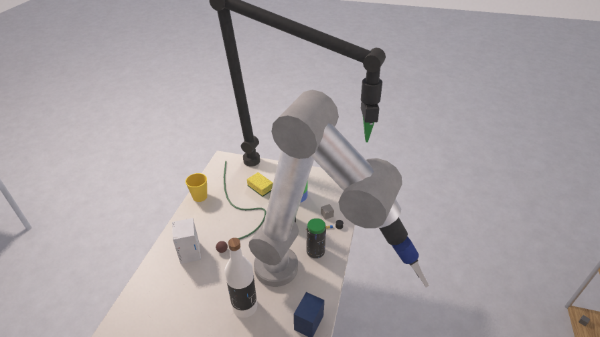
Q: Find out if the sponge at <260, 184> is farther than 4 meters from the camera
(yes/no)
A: No.
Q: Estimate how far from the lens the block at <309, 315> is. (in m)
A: It's 1.11 meters away.
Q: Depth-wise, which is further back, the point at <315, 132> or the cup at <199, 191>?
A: The cup at <199, 191> lies farther out.
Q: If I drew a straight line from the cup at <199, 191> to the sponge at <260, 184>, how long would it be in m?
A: Best guess: 0.23 meters.
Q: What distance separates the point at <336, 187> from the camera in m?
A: Maybe 1.62 meters.
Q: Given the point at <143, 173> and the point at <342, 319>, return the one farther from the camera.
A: It would be the point at <143, 173>.
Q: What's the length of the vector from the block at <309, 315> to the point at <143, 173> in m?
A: My estimate is 1.93 meters.
